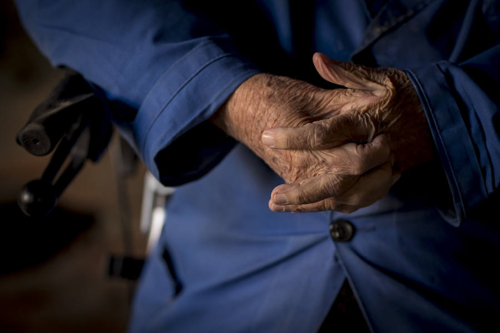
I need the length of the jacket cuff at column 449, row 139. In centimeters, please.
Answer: The longest side of the jacket cuff at column 449, row 139 is approximately 14.6 centimeters.
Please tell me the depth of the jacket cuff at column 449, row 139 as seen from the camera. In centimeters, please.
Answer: The jacket cuff at column 449, row 139 sits 44.6 centimeters from the camera.
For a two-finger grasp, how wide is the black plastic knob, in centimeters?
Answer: The width of the black plastic knob is 3.5 centimeters.
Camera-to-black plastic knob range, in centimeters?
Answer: From where the picture was taken, the black plastic knob is about 42.8 centimeters away.
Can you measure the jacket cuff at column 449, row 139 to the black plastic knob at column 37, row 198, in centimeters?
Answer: The real-world distance between the jacket cuff at column 449, row 139 and the black plastic knob at column 37, row 198 is approximately 38.1 centimeters.
